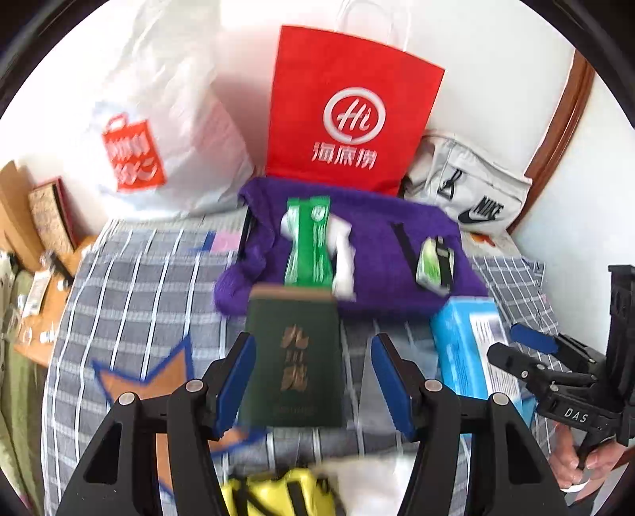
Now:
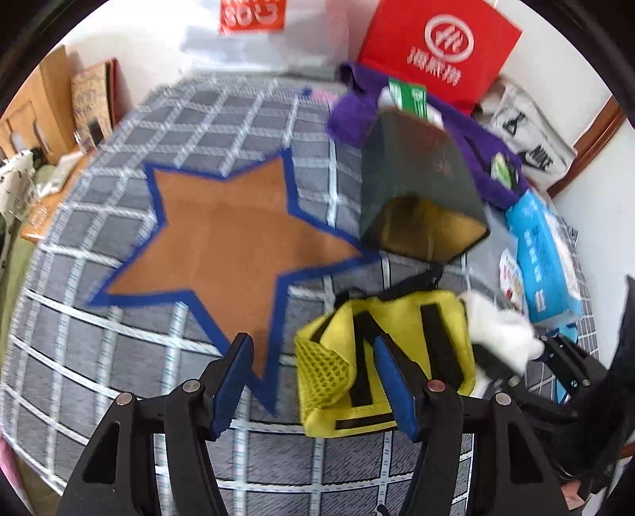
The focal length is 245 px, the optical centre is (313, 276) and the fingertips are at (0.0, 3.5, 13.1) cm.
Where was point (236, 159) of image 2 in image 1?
[149, 357]
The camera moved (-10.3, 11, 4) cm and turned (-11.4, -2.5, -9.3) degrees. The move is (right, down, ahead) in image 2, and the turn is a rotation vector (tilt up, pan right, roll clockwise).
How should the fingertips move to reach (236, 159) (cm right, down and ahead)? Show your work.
Same point in image 1: (149, 357)
Lens distortion: too large to triangulate
Depth ≈ 17.5 cm
Right of the camera ≈ -6.2 cm
Down from the camera ≈ -9.4 cm
From the fingertips = (right, down, depth) − fingertips = (-6.2, -9.4, 17.5) − (0.0, 3.5, 13.1) = (-6.2, -12.9, 4.4) cm
Is that point where the fingertips would close? no
